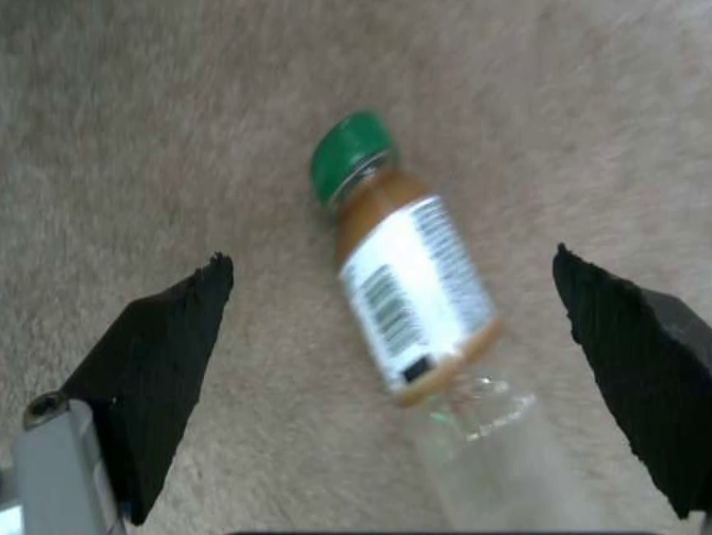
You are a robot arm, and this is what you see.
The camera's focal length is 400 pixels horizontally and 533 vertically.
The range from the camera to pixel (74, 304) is 20 cm.
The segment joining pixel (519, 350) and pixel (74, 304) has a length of 22 cm.
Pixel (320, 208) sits 21 cm from the camera.
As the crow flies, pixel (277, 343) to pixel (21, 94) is 17 cm.
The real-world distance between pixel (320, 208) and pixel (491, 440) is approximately 12 cm.
